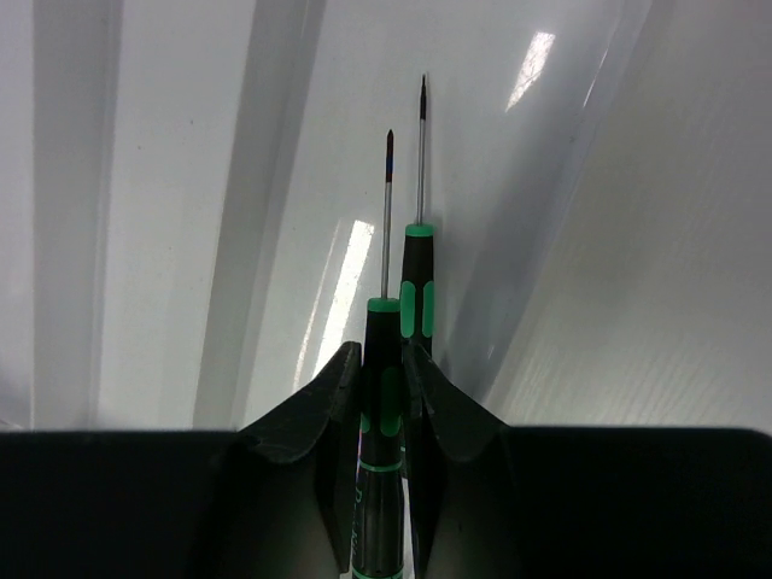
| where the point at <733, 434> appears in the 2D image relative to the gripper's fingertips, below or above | Below. |
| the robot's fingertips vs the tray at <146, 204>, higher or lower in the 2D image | Lower. |
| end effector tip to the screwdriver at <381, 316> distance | 1.5cm. |
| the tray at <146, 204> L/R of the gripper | Left. |
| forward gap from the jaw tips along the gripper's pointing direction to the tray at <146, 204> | 7.6cm. |
